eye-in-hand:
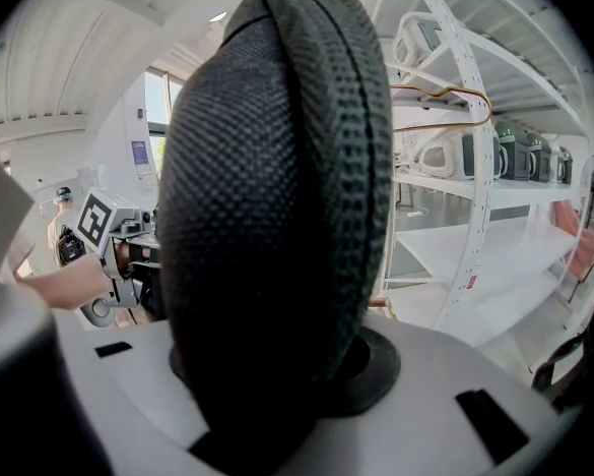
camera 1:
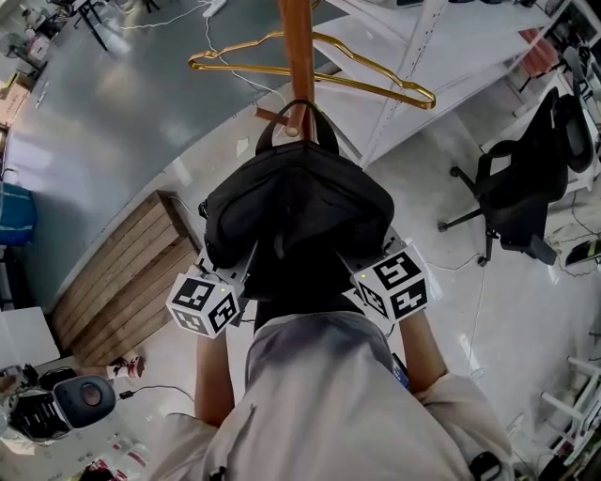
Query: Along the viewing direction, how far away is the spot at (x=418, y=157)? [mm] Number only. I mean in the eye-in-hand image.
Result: 526
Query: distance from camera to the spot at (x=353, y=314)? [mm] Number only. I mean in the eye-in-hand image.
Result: 58
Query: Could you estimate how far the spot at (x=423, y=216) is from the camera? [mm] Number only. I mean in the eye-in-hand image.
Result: 1960
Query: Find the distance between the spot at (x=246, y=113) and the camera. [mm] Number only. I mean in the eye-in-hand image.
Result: 43
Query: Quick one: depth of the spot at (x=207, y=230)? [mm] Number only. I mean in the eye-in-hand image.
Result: 46
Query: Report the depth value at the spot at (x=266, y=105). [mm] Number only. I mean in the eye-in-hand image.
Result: 45
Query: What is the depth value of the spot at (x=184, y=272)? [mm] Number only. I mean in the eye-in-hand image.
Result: 46
